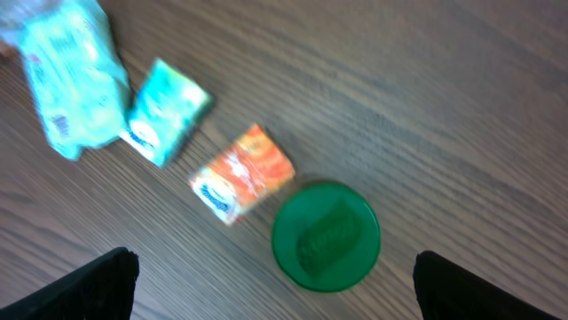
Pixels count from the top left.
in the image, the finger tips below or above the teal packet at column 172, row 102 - Below
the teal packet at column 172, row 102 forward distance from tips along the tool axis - 15.4 centimeters
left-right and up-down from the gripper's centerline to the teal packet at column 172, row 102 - Left by 8.8 centimeters, up by 1.7 centimeters
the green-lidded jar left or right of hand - Right
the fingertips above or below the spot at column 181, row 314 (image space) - Above
